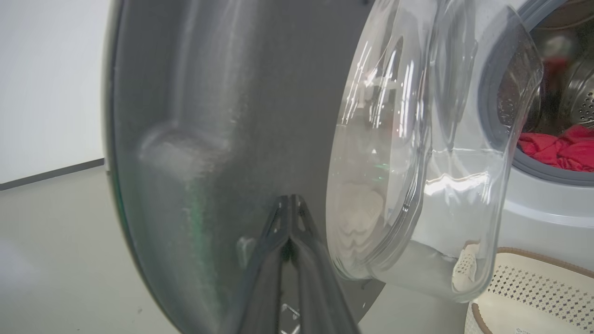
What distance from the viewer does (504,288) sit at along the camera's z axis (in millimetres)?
509

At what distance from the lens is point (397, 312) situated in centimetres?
53.1

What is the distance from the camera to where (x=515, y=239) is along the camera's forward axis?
1.522 ft

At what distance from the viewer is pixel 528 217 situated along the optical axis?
42.9 cm

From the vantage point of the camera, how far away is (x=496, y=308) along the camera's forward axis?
0.51m

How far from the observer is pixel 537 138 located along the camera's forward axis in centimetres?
40.8
